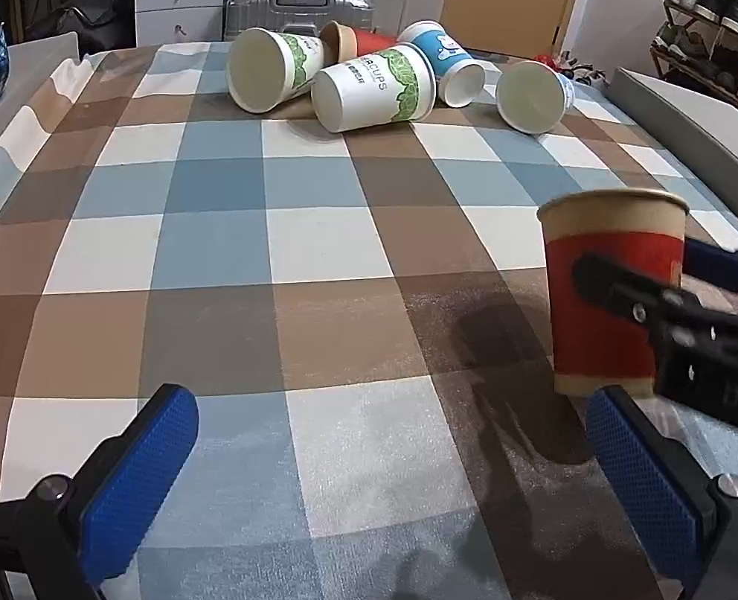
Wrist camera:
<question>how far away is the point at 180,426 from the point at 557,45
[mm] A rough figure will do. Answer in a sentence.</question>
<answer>The straight-line distance between the point at 557,45 and the point at 180,426 is 2655 millimetres.</answer>
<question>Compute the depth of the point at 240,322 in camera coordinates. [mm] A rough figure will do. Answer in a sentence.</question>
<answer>Seen from the camera, the point at 240,322 lies at a depth of 208 millimetres.</answer>
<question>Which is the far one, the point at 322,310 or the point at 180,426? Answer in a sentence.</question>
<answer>Of the point at 322,310 and the point at 180,426, the one with the larger depth is the point at 322,310.</answer>
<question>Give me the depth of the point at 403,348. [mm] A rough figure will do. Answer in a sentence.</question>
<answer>The point at 403,348 is at a depth of 212 millimetres.</answer>
